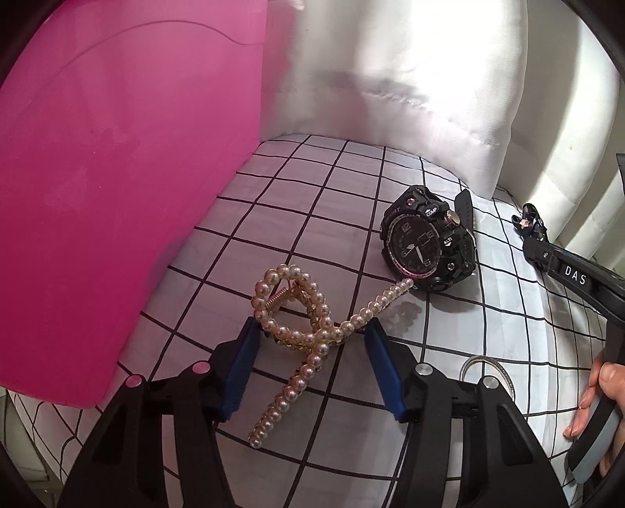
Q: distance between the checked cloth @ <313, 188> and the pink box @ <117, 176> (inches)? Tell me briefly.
Roughly 6.1 in.
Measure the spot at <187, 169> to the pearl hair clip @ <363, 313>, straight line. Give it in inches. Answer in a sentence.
That's roughly 5.5 in.
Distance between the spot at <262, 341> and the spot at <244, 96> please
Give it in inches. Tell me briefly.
~7.7 in
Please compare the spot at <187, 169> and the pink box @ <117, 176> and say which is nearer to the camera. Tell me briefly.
the pink box @ <117, 176>
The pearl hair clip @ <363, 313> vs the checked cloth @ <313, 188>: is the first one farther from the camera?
No
